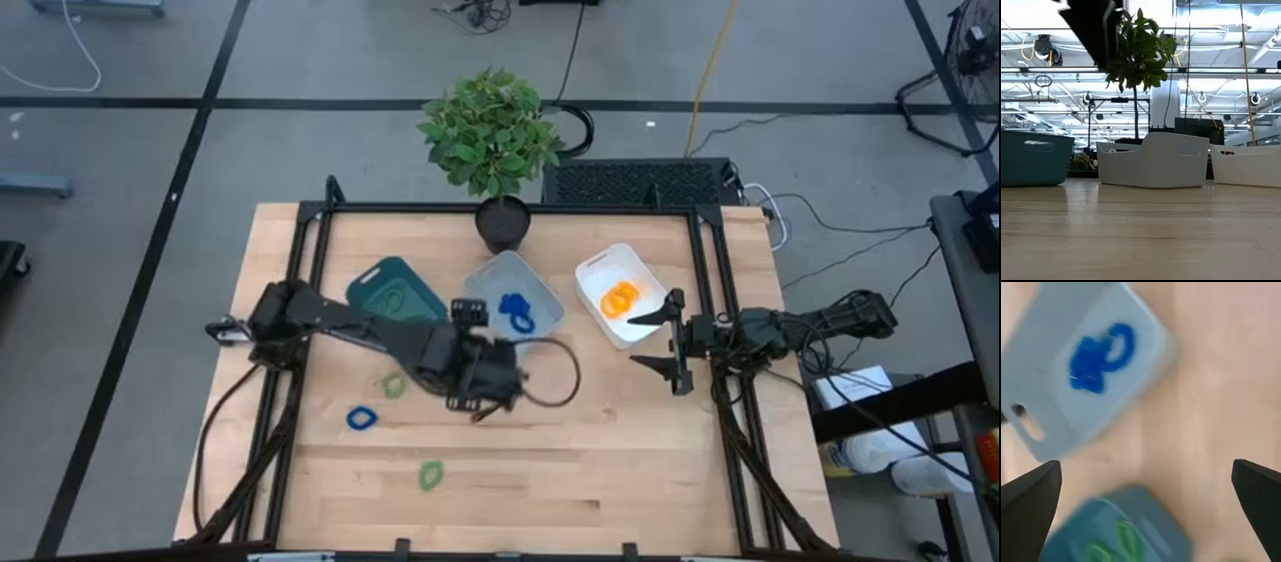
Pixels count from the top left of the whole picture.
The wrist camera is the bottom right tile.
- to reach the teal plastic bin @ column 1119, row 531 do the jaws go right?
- no
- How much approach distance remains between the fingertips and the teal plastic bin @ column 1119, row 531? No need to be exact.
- 17 centimeters ahead.
